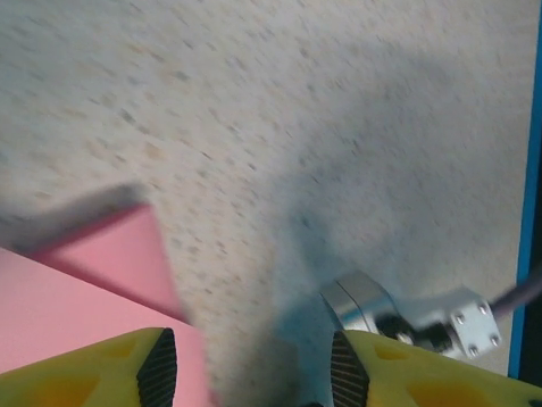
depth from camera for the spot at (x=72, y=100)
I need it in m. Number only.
0.137

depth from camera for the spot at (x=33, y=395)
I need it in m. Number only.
0.064

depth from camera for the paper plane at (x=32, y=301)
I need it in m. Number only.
0.137

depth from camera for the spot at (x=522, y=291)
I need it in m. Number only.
0.189

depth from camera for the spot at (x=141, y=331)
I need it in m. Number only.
0.085

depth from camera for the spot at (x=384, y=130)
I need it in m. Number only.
0.278

